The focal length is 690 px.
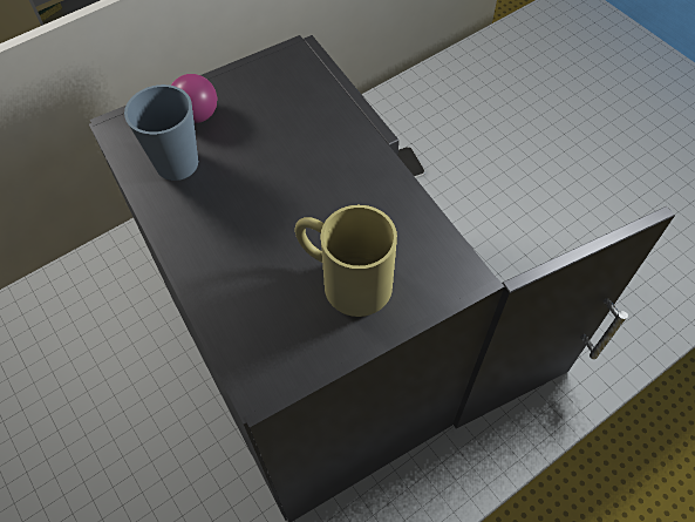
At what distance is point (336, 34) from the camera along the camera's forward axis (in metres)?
1.63

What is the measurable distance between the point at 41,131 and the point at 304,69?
70.3cm

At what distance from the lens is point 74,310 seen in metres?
1.19

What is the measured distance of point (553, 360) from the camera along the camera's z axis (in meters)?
1.01

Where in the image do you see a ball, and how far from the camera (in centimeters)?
(198, 95), 77.7 centimeters

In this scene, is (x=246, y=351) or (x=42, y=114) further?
(x=42, y=114)

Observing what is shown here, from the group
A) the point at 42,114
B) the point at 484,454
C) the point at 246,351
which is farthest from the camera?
the point at 42,114

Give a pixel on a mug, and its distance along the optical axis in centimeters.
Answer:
[356,246], 69.8 centimeters

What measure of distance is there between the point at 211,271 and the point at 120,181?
167 mm

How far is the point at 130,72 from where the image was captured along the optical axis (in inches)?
53.07

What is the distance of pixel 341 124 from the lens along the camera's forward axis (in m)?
0.82

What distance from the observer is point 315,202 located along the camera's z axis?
0.76 metres

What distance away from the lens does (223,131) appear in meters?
0.81

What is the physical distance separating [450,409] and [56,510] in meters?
0.60

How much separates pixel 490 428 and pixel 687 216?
56.9 cm

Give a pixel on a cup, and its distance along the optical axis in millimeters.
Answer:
[161, 115], 758 millimeters

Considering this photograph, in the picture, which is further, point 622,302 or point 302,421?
point 622,302

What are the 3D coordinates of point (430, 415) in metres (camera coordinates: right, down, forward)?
(0.115, 0.214, 0.956)

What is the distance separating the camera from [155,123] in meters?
0.76

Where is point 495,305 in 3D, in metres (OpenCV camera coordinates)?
(0.156, 0.047, 0.732)
